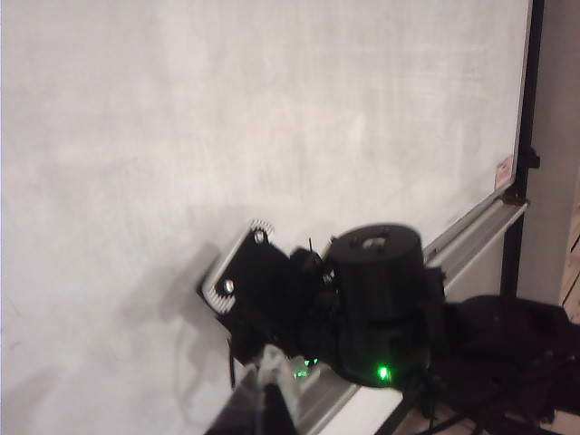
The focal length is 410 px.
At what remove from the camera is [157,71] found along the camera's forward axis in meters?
0.313

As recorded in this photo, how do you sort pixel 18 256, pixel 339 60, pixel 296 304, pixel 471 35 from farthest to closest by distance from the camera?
pixel 471 35
pixel 339 60
pixel 296 304
pixel 18 256

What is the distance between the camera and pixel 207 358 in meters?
0.418

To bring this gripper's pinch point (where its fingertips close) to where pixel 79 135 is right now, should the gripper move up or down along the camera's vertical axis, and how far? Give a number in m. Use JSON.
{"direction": "up", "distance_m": 0.095}

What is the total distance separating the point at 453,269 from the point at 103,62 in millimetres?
605

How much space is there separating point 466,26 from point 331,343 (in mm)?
558

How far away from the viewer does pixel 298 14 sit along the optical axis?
0.393m

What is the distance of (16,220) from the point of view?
271 millimetres

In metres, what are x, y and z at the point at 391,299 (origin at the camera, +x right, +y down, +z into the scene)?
(0.062, 0.054, 0.273)

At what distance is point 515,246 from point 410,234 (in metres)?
0.892

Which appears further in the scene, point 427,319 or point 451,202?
point 451,202

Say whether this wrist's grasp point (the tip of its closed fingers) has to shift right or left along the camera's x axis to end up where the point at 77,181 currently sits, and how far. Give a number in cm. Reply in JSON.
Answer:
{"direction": "left", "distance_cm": 14.6}

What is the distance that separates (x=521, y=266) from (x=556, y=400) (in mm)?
932

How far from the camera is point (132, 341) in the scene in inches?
13.90

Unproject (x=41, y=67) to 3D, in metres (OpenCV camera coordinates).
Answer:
(-0.162, -0.095, 0.261)

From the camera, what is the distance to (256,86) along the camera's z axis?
0.380 metres

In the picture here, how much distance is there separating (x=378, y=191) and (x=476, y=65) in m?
0.312

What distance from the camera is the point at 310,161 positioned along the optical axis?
457 millimetres

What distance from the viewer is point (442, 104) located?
63.9 cm

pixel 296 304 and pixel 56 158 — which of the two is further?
pixel 296 304

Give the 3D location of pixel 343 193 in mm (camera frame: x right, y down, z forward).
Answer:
(56, -31, 511)

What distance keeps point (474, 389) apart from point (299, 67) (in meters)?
0.319

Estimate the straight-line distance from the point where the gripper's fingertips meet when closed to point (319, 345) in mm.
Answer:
236

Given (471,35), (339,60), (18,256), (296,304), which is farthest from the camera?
(471,35)

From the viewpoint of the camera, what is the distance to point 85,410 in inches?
13.25

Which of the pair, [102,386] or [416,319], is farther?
[102,386]

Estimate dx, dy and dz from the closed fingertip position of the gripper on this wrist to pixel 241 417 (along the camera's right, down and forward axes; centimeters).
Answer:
(-0.2, 0.1, -1.4)
